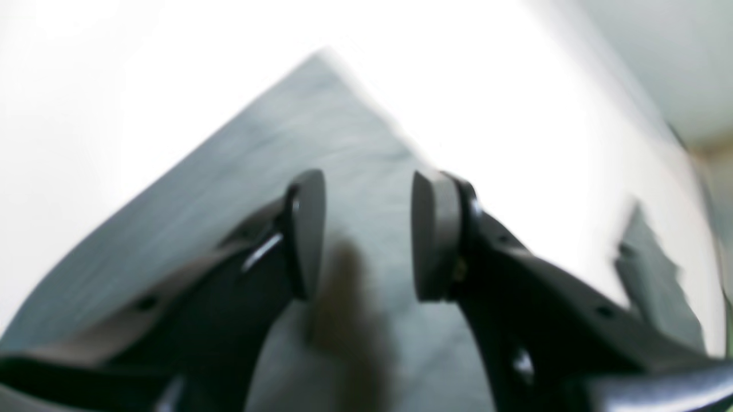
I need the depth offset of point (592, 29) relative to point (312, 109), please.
Behind point (312, 109), at a greater camera distance, sits point (592, 29), by 0.270 meters.
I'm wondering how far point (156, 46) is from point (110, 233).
Point (110, 233) and point (156, 46) sit about 0.095 meters from each other.
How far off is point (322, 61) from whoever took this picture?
The estimated depth of point (322, 61) from the camera is 0.200 meters.
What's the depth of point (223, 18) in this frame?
The distance from the camera to point (223, 18) is 0.171 meters.
